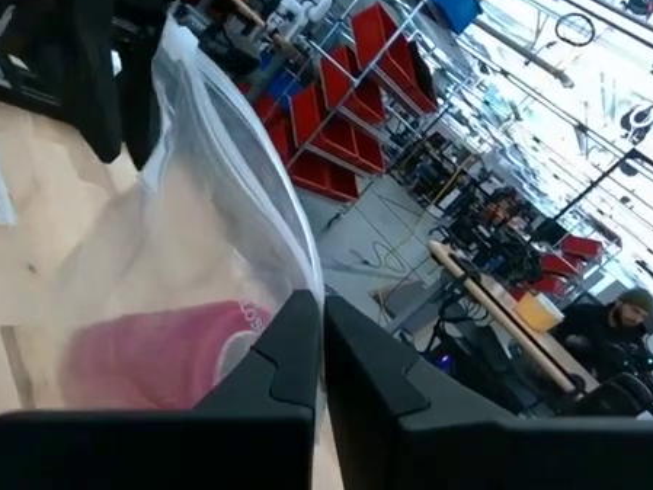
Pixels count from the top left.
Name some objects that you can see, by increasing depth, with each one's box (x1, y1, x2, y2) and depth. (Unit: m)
yellow container: [516, 292, 563, 333]; 2.480 m
red storage bin: [352, 3, 436, 113]; 2.953 m
red storage bin: [320, 45, 385, 125]; 3.181 m
red storage bin: [266, 113, 295, 164]; 3.275 m
red storage bin: [289, 84, 358, 164]; 3.337 m
red storage bin: [289, 153, 359, 202]; 3.502 m
red storage bin: [353, 128, 385, 173]; 3.693 m
red storage bin: [561, 236, 604, 262]; 3.751 m

